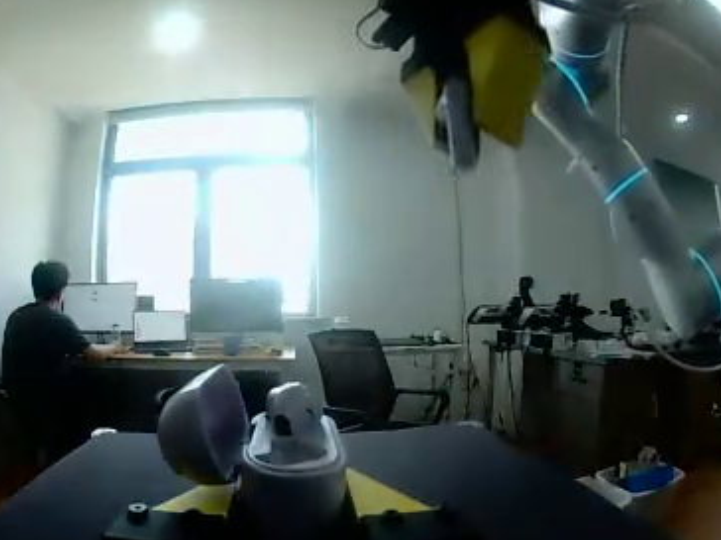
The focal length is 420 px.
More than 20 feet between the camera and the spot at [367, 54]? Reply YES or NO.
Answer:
NO
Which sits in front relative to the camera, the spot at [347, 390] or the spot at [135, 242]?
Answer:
spot at [347, 390]
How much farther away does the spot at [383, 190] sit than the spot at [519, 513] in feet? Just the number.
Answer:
8.7
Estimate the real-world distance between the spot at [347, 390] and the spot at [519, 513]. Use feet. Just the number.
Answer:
4.6
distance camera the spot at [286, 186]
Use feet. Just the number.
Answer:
9.7
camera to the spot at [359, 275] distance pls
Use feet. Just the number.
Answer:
9.5
